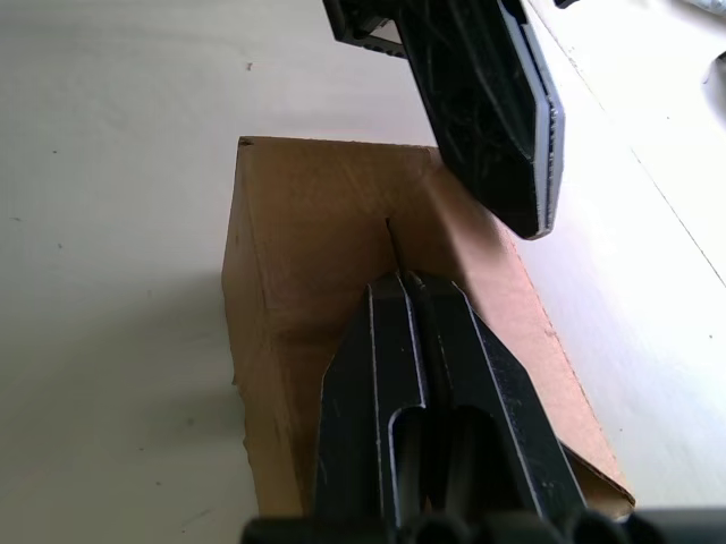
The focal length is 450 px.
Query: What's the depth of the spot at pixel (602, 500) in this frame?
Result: 8.1 cm.
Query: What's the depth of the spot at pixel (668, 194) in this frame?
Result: 24.8 cm.
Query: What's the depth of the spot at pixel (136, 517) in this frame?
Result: 10.9 cm.
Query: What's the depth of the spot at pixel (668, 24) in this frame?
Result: 36.6 cm.
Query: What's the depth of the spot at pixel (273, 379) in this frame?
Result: 8.8 cm.
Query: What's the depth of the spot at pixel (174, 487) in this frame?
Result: 11.4 cm.
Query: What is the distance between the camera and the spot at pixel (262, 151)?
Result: 11.2 cm.
